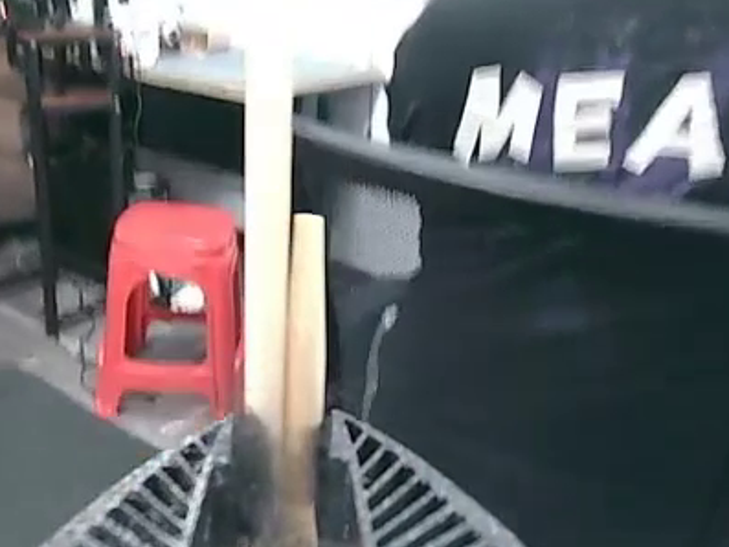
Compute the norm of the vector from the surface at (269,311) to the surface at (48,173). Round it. ~1.8 m
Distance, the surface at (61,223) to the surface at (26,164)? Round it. ~0.2 m
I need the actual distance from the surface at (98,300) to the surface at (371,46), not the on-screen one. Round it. ~0.9 m
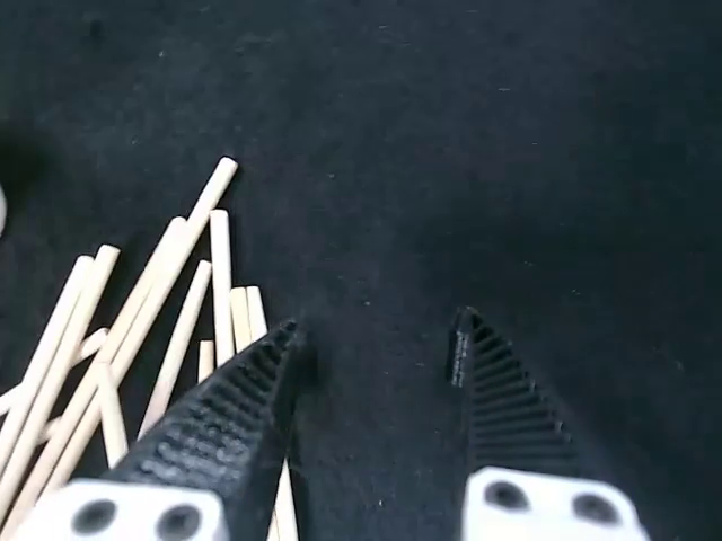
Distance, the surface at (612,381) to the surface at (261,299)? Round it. ~0.1 m
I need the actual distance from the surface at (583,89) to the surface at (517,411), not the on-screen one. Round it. ~0.1 m
